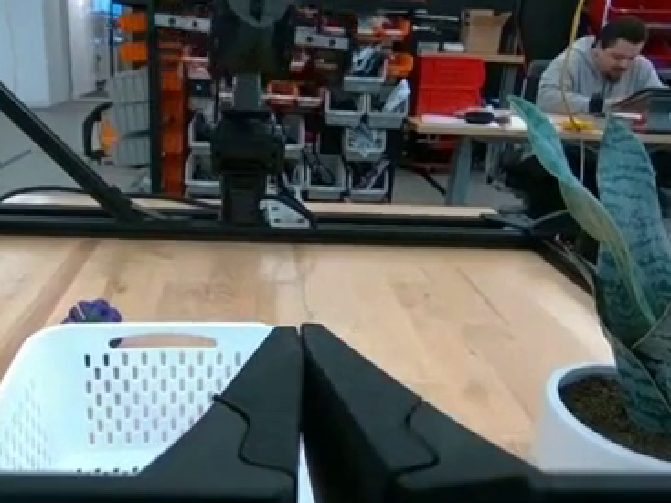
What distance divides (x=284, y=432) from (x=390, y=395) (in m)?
0.017

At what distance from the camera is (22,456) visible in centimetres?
26.8

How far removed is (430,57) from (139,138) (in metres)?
1.286

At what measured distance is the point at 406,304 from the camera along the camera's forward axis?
586 millimetres

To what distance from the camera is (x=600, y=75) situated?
271.6cm

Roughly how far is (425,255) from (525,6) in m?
3.584

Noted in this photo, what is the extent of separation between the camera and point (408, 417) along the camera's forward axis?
0.071 meters

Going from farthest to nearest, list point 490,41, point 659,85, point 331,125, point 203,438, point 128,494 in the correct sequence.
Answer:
point 490,41
point 659,85
point 331,125
point 203,438
point 128,494

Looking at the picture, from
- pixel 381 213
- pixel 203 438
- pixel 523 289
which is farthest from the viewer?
pixel 381 213

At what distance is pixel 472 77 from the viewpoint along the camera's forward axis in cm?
242.2

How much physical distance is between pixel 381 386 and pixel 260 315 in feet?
1.517

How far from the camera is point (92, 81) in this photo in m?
4.569

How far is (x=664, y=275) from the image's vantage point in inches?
13.46

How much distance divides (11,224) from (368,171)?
1.761 meters

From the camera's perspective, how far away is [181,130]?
245.0cm

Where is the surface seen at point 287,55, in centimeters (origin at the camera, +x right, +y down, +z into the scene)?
(-4.3, -17.1, 51.4)

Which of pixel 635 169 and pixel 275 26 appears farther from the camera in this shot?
pixel 275 26

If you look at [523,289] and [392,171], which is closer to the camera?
[523,289]

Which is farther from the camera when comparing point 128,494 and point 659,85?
point 659,85

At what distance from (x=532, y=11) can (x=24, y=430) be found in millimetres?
4093

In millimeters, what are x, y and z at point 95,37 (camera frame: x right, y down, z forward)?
(-1912, -1714, 4461)

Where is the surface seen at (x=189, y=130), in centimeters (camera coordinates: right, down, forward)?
(-62.3, -51.1, 243.5)

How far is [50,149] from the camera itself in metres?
0.640
